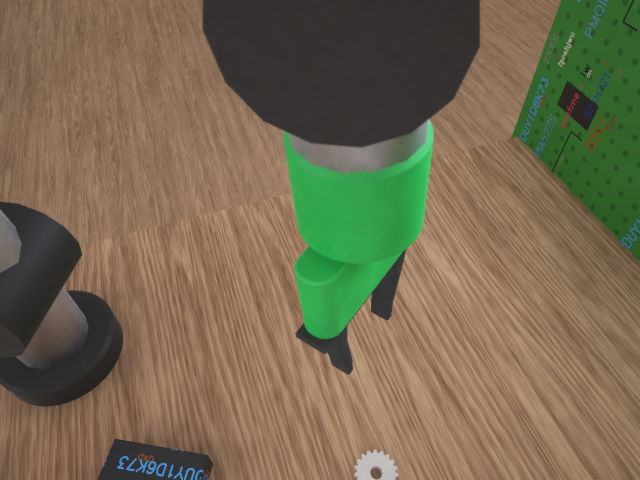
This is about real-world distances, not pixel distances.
The estimated distance from pixel (99, 53) to pixel (182, 75) is 0.48 m.
Pixel (277, 144) is at a depth of 1.88 m.
From the lens, pixel (394, 471) is about 0.43 m away.
For pixel (29, 292) versus pixel (182, 75), closer to the camera is pixel (29, 292).
The distance between the lens and pixel (99, 53) is 2.33 m.
The camera sees pixel (279, 174) at a depth of 1.77 m.
